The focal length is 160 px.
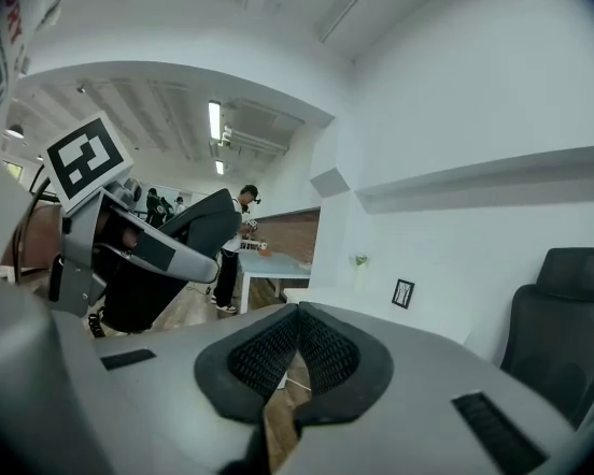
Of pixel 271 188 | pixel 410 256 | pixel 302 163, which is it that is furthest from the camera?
pixel 271 188

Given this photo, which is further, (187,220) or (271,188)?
(271,188)

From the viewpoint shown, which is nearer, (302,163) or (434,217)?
(434,217)

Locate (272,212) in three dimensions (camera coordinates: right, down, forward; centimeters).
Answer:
(-46.4, -47.8, 304.8)

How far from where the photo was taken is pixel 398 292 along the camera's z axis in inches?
33.38

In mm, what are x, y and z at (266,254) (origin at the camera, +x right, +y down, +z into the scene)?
(-390, 215, 2053)

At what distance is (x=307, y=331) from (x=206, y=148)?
529.3 centimetres

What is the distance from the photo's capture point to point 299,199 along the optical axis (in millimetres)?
2060

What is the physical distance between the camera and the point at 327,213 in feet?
4.436

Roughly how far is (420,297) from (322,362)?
959 millimetres

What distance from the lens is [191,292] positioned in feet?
6.843

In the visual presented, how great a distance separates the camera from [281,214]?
2.683 m

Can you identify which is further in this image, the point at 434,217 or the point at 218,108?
the point at 218,108

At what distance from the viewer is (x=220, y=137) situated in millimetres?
2646

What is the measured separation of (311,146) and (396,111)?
4.462 ft

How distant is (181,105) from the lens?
7.296ft

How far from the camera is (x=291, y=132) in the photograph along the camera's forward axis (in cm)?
272.8

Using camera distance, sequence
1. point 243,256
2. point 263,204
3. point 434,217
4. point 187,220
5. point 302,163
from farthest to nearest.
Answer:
point 263,204 > point 302,163 > point 243,256 > point 434,217 > point 187,220

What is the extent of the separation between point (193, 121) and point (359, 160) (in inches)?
149.34

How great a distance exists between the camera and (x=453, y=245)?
615 millimetres

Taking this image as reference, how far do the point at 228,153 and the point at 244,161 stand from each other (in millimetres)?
576

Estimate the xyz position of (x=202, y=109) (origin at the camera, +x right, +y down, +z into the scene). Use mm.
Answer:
(-1878, -2462, 2370)

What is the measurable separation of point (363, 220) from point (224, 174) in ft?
16.546
